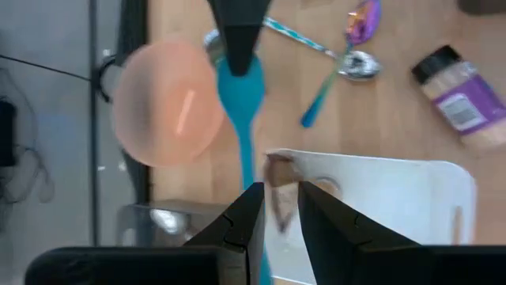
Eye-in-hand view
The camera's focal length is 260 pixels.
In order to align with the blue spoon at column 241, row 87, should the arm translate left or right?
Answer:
Left
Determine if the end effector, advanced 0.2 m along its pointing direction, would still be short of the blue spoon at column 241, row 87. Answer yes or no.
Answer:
No
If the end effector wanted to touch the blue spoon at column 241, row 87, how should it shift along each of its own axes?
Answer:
Left 0.020 m, up 0.031 m and forward 0.094 m
